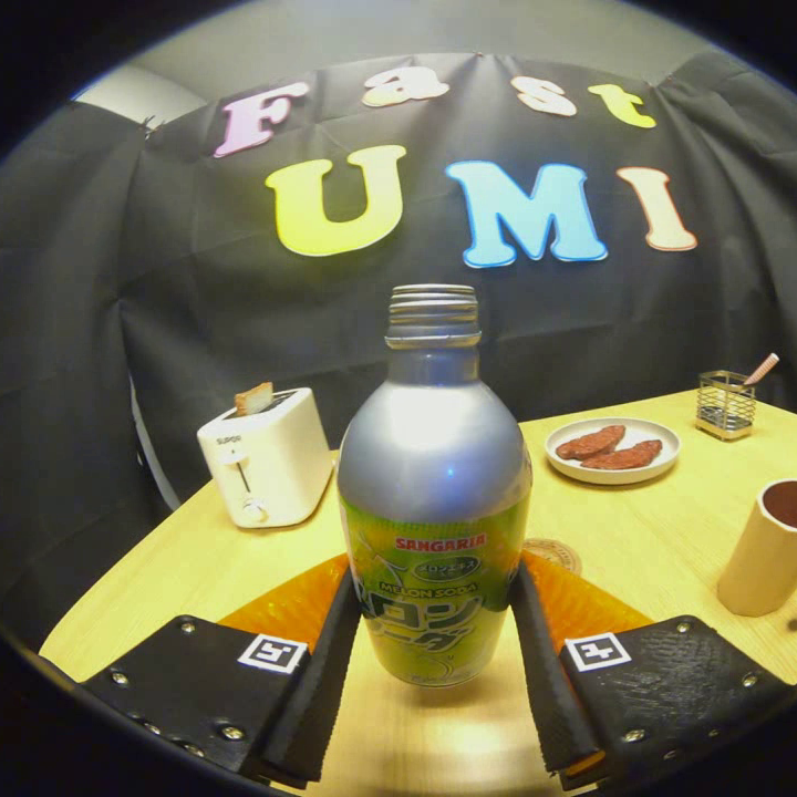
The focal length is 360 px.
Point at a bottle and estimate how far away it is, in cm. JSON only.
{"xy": [435, 463], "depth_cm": 9.0}
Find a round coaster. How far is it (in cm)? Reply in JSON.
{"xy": [544, 546], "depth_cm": 31.7}
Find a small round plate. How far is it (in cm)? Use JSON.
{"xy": [642, 430], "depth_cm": 52.7}
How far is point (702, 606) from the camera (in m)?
0.187
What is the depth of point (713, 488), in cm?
34.0
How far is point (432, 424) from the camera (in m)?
0.094
